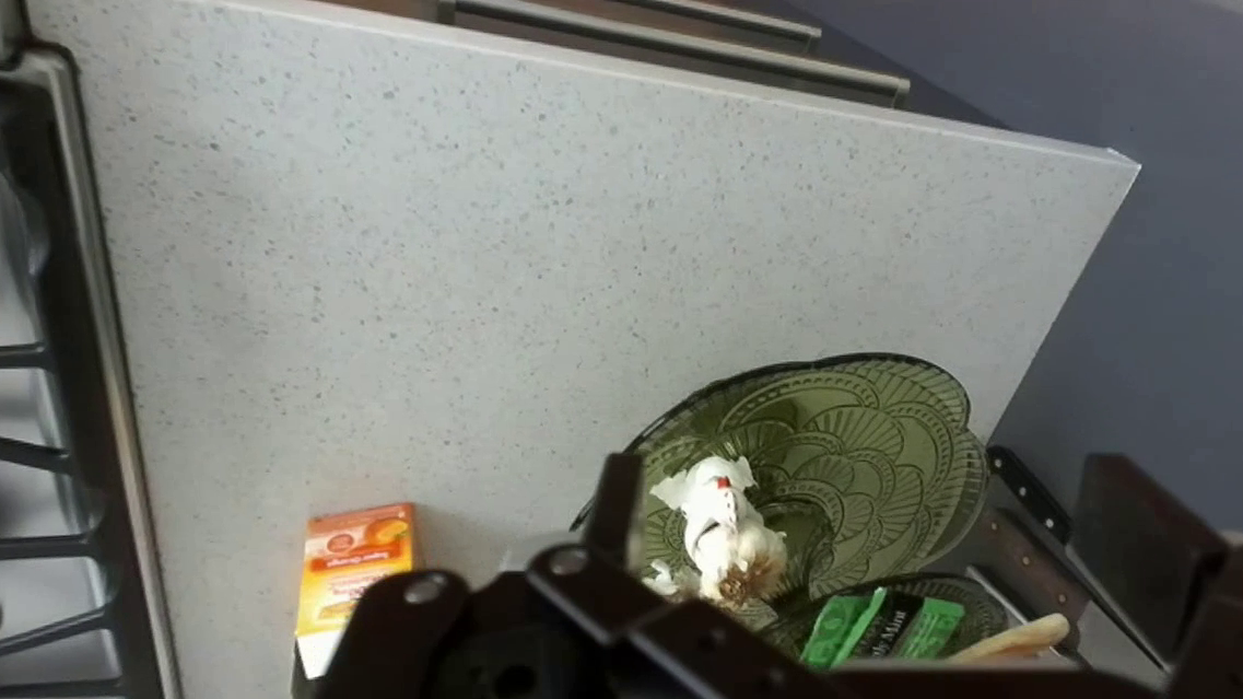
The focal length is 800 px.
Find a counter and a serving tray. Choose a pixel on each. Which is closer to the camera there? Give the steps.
Counter: pixel (437, 272), depth: about 47.5 cm
Serving tray: pixel (907, 438), depth: about 53.0 cm
Depths: 47.5 < 53.0
Answer: counter
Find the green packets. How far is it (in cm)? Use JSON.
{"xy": [839, 628], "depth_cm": 40.7}
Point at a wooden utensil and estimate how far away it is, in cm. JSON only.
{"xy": [1011, 639], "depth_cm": 47.1}
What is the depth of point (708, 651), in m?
0.090
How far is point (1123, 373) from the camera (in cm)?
61.3
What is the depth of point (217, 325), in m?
0.453
